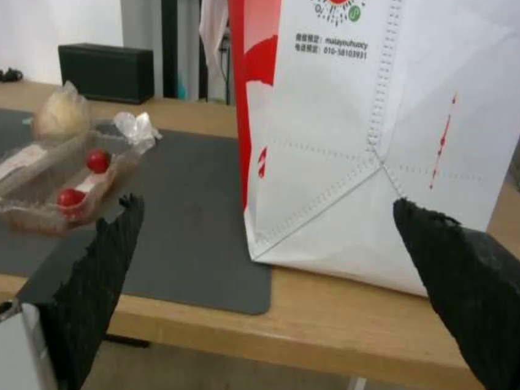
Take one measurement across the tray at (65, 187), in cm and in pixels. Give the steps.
Actual size ≈ 18.4 cm
Endpoints: (9, 223), (133, 146)
Apparent size = √((133 - 9)² + (223 - 146)²) = 146 px
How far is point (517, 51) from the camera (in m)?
0.209
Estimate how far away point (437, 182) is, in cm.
24.5
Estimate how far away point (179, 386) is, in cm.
118.0
